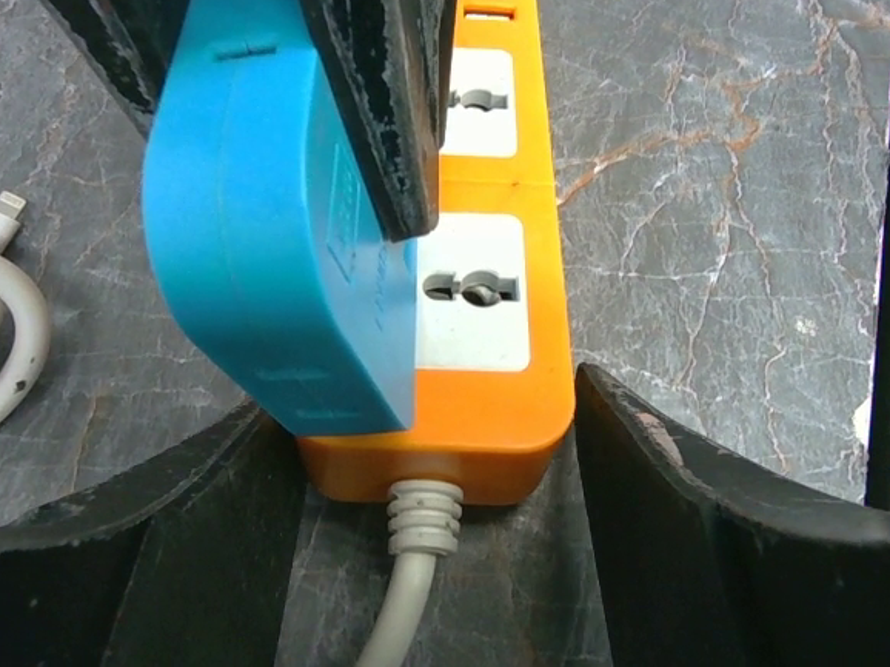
Prompt: For a narrow frame that holds only half the photo, right or left, which half should go in so the blue plug is included?
Response: Left

Prompt: Suppose the orange socket strip gets packed so it sits right over the blue plug. In the photo, does the orange socket strip move right or left?
Response: Left

Prompt: In a nearest-first ordering of the orange socket strip and the blue plug by distance from the camera, would placing the blue plug second be wrong or correct?
Response: Wrong

Prompt: If a depth map placed the orange socket strip at the distance where the blue plug really is, would the mapped distance for the orange socket strip be too low or too high?
Response: Too low

